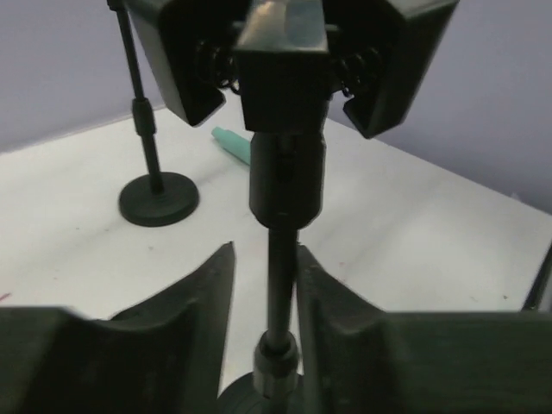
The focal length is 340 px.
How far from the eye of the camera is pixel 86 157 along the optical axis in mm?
557

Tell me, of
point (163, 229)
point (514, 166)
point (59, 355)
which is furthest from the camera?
point (514, 166)

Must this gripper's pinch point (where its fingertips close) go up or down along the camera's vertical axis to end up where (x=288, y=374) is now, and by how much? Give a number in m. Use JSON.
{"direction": "down", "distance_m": 0.057}

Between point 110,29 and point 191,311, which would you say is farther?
point 110,29

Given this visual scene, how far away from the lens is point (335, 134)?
0.67m

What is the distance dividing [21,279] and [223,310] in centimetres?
37.1

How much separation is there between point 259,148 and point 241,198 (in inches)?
15.22

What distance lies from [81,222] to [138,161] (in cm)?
15.5

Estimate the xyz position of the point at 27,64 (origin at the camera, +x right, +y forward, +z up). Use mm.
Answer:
(-401, 533, 234)

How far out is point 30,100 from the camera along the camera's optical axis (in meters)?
0.56

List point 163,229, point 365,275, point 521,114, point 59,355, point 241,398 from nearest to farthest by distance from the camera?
point 59,355, point 241,398, point 365,275, point 163,229, point 521,114

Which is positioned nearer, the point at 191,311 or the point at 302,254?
the point at 191,311

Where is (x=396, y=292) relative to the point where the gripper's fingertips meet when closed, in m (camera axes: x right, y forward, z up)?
(0.140, 0.232, -0.074)

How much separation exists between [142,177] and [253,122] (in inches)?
17.47

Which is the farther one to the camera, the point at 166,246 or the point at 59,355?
the point at 166,246

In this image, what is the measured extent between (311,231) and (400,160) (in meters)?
0.26

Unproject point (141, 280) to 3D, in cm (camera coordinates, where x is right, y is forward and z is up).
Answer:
(-15.2, 37.4, -7.7)

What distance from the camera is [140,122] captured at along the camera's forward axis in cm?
39.1

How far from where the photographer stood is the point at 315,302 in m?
0.09

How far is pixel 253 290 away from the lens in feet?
1.22

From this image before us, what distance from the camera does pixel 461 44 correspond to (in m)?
0.54

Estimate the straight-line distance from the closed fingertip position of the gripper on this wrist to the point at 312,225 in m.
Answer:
0.32

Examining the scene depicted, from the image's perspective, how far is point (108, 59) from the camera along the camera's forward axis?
0.62 meters

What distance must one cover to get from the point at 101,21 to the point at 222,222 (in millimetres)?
431

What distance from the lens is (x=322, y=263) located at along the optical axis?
16.08 inches

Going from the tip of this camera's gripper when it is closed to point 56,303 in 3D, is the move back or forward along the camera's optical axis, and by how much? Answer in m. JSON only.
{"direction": "forward", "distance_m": 0.196}

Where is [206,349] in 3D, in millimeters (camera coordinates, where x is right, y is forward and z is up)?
(-18, 83, -34)
